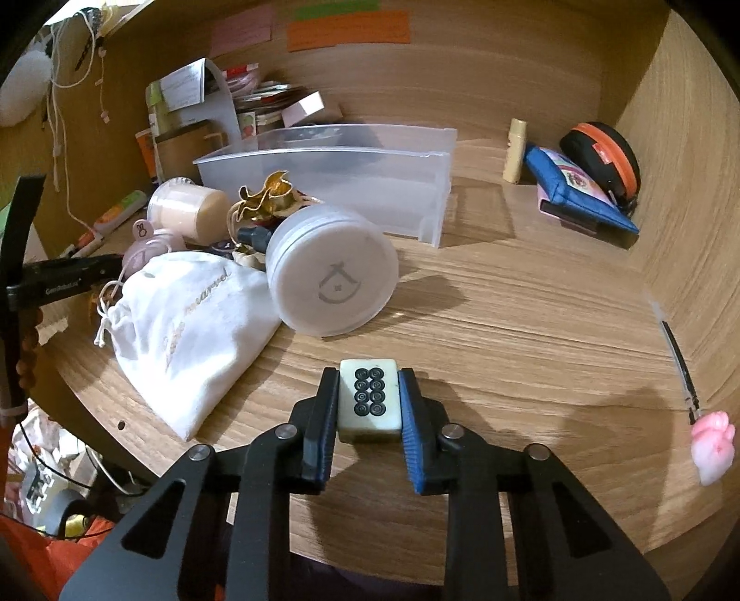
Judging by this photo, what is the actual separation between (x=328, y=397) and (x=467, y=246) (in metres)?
0.178

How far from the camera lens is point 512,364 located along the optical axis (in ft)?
0.441

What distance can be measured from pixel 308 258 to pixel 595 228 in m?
0.321

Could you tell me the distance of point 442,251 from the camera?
0.213 metres

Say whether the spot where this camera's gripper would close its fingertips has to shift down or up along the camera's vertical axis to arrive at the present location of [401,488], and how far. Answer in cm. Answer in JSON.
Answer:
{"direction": "down", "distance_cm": 3.4}

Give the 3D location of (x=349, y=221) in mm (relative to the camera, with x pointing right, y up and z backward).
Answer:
(-8, 36, -118)

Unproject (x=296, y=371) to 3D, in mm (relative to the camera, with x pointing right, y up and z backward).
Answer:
(-35, -32, -134)

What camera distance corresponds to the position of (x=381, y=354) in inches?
5.58

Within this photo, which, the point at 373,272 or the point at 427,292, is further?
the point at 427,292

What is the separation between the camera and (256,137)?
308 mm

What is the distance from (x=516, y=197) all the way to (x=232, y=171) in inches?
13.18

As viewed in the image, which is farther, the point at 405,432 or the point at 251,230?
the point at 251,230

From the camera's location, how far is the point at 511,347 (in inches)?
5.62

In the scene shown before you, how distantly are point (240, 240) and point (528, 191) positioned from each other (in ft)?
1.235

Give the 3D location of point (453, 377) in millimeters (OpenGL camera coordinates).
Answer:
(42, -35, -131)

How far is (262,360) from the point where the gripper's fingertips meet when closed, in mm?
57

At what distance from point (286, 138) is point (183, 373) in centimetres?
35.2

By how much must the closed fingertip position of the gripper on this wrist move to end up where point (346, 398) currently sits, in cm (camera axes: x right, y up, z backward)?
(-0.9, 0.1, 2.6)

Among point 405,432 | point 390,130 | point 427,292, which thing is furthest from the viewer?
point 390,130

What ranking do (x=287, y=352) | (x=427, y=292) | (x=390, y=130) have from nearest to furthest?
(x=287, y=352) < (x=427, y=292) < (x=390, y=130)

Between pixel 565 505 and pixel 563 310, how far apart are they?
155 mm

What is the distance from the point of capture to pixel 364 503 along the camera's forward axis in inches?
3.50

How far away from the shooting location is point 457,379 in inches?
5.11

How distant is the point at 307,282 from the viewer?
123 millimetres

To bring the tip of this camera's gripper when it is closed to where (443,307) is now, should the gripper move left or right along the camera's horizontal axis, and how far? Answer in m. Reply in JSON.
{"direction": "right", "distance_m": 0.044}

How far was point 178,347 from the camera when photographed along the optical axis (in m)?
0.117

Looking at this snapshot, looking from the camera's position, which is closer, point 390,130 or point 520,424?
point 520,424
